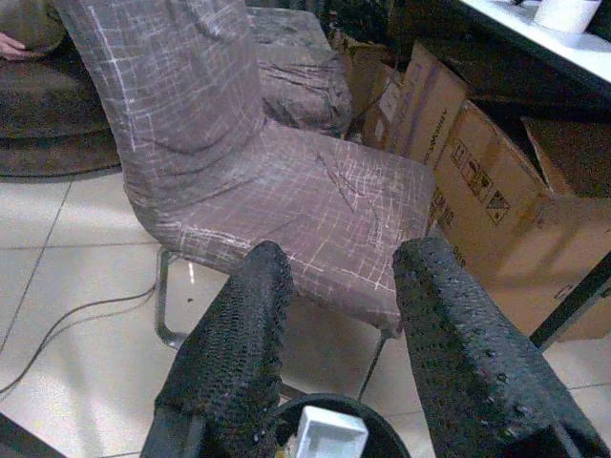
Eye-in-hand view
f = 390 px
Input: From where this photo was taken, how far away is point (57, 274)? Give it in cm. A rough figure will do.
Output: 93 cm
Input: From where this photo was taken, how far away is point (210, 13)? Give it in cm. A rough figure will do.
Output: 61 cm
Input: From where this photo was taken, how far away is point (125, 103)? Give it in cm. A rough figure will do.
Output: 48 cm
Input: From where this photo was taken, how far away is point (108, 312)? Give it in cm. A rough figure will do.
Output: 88 cm
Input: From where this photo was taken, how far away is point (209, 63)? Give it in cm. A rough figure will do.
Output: 62 cm
